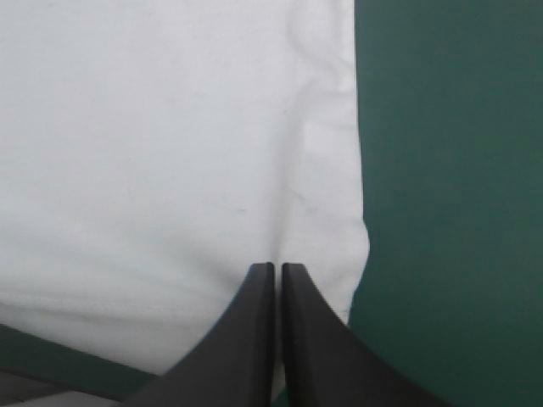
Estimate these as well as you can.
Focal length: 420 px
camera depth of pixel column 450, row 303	22cm
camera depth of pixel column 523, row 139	22cm
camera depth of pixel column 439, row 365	22cm
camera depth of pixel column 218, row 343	8cm
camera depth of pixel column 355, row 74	23cm
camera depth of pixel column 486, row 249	22cm
